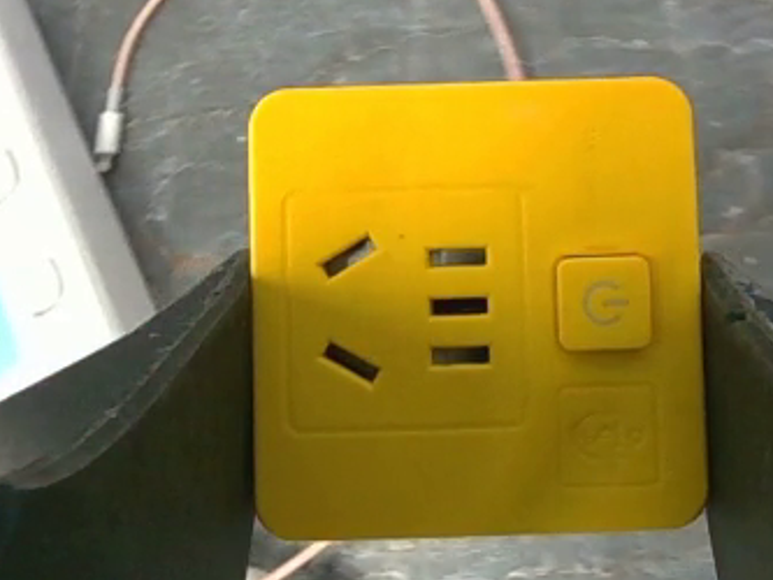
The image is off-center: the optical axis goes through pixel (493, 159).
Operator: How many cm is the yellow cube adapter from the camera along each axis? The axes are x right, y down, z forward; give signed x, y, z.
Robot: -0.2, 0.7, 12.6
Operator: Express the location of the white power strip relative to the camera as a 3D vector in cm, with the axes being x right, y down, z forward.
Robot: -15.5, 3.6, 31.6
